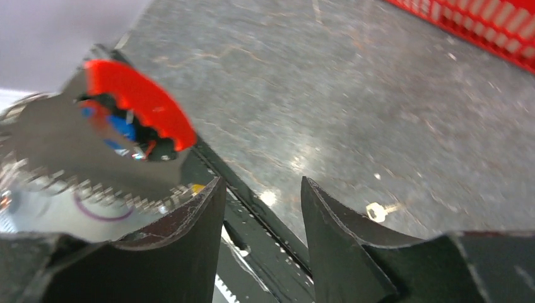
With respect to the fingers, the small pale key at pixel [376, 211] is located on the right.
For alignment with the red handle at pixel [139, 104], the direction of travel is left.
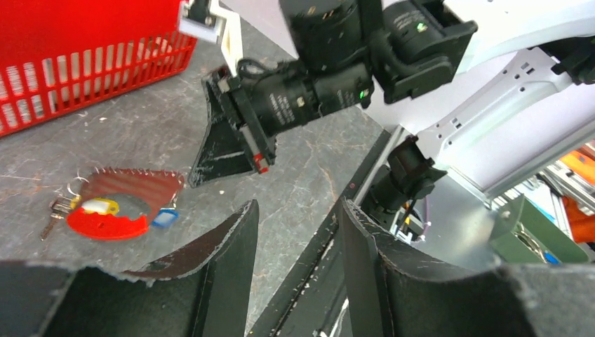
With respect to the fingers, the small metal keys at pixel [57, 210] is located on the left.
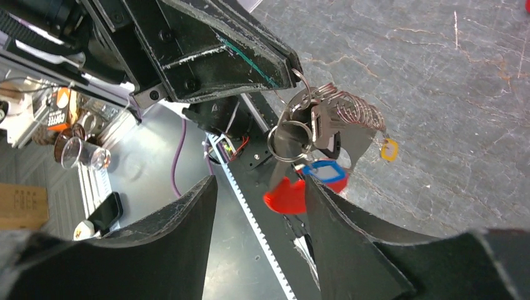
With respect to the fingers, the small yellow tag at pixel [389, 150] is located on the right.
